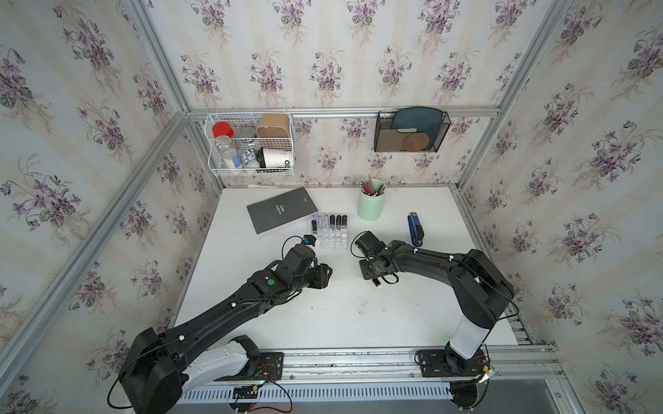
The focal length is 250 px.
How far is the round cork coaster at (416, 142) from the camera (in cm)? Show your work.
Edges: (403, 145), (428, 138)
True span ≈ 9.6 cm
Apparent span = √((428 − 403)² + (145 − 138)²) = 26 px
Depth = focal length × true span ÷ apparent span = 250 × 9.6 ÷ 26 = 92.3 cm
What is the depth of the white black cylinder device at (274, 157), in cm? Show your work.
Edges: (256, 157), (291, 157)
True span ≈ 12.6 cm
Apparent span = 291 − 256 = 35 px
Depth = focal length × true span ÷ apparent span = 250 × 12.6 ÷ 35 = 90.0 cm
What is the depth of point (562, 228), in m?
0.75
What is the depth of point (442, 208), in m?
1.13
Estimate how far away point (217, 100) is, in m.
0.95
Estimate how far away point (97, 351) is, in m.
0.62
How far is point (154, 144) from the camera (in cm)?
79.8
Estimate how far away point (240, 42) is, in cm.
81.3
